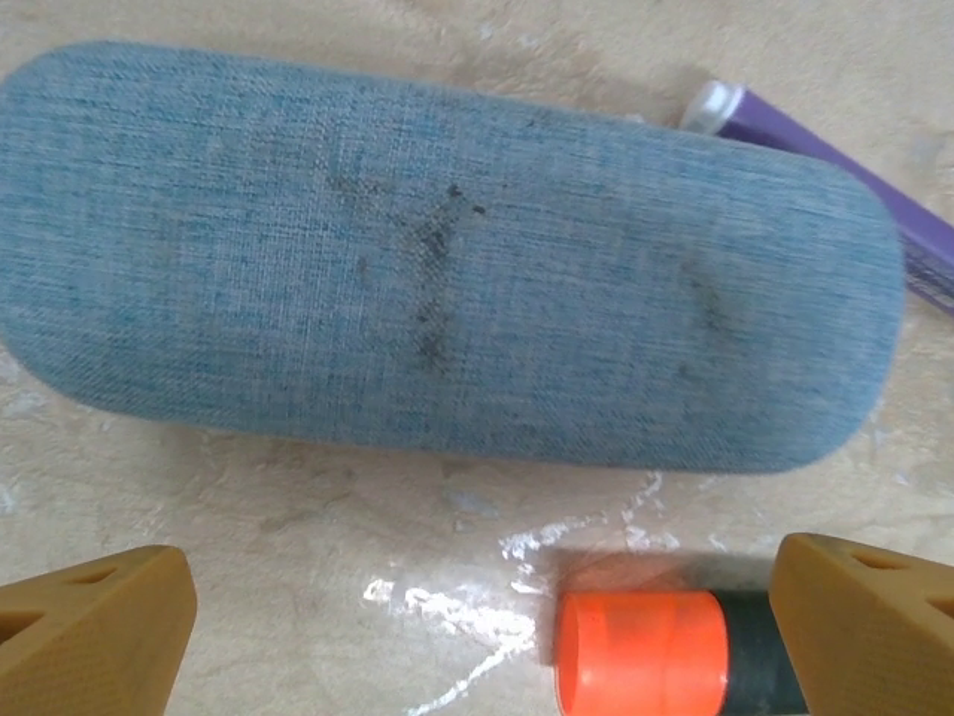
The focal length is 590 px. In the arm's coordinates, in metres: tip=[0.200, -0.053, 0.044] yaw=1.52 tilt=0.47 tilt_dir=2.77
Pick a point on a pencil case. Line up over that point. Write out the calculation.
Pencil case: pixel (449, 254)
Spot straight below the gripper: (460, 516)
Error right in the image ≈ -0.006 m
Error up in the image ≈ 0.051 m
Image right, in the arm's axes = (cos(yaw), sin(yaw)) = (cos(1.52), sin(1.52)) = (0.051, 0.999)
Image up, in the arm's axes = (-sin(yaw), cos(yaw)) = (-0.999, 0.051)
Move = error right × image right + error up × image up = -0.006 × (0.051, 0.999) + 0.051 × (-0.999, 0.051) = (-0.051, -0.003) m
New position = tip + move = (0.200, -0.053) + (-0.051, -0.003) = (0.149, -0.056) m
Length of the move = √((-0.051)² + (-0.003)²) = 0.051 m
Already lined up (within 0.02 m)? 0.051 ≥ 0.02, so no
